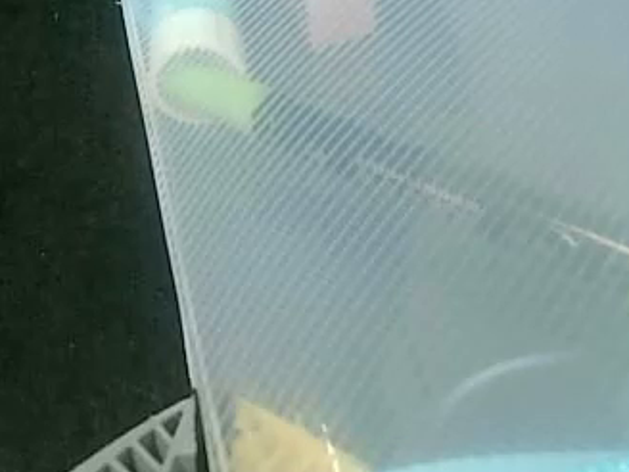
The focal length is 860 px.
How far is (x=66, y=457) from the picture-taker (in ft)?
0.88

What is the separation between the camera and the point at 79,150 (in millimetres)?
289

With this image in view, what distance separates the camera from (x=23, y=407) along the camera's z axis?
10.74 inches

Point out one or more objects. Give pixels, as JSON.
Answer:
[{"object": "white glue stick", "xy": [196, 10]}]

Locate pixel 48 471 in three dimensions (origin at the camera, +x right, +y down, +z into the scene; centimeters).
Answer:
(-8.4, 7.4, 26.8)

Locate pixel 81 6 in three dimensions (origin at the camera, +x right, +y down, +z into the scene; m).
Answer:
(-0.078, -0.076, 0.298)

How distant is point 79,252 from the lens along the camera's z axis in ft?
0.92

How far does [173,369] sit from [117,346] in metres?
0.02

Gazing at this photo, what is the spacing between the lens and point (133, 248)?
0.28 metres

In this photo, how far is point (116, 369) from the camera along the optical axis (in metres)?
0.27

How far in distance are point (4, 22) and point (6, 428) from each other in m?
0.13

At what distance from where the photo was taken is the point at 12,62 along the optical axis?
0.963ft

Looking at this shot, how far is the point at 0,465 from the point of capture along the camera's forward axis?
26.7 cm
